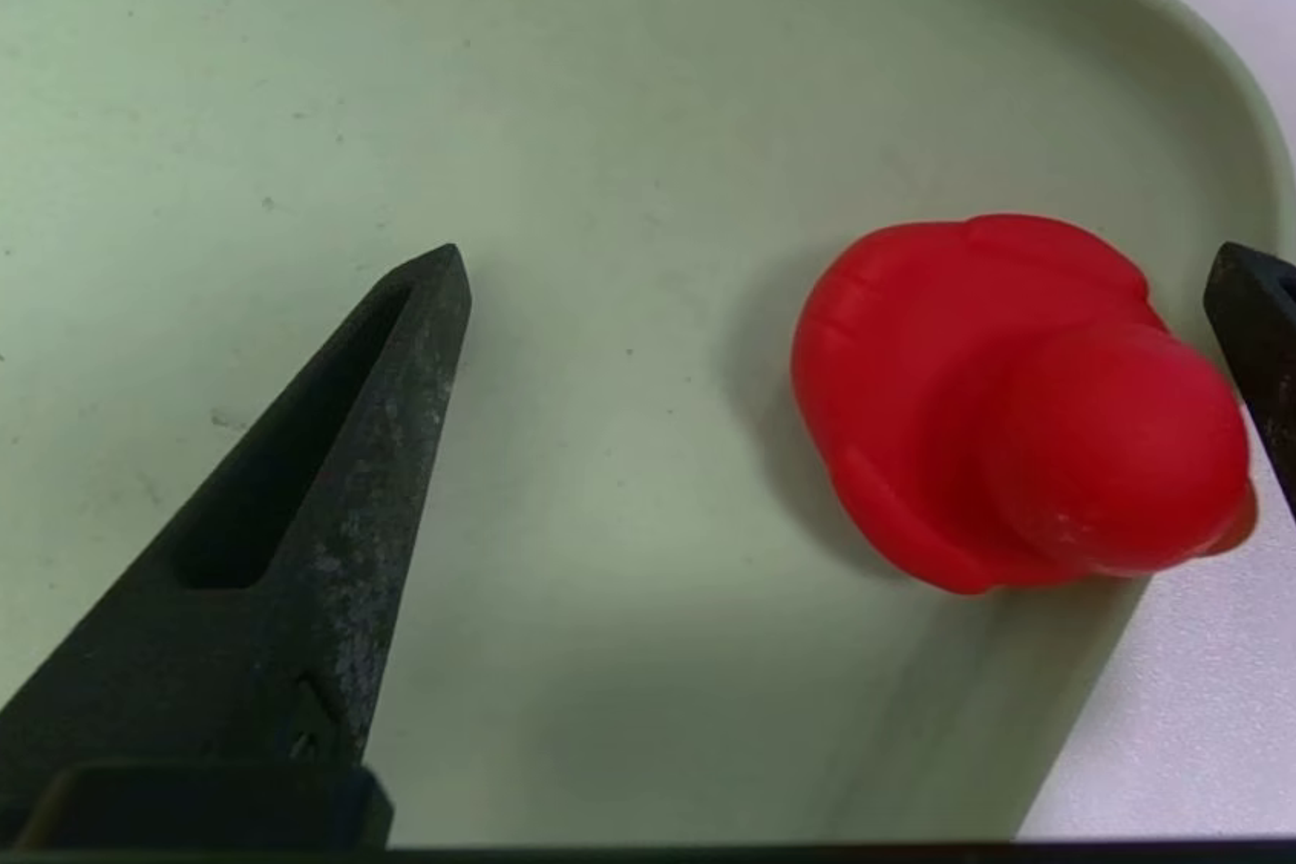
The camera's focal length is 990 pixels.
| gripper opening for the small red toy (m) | 0.046 |
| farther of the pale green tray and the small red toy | pale green tray |
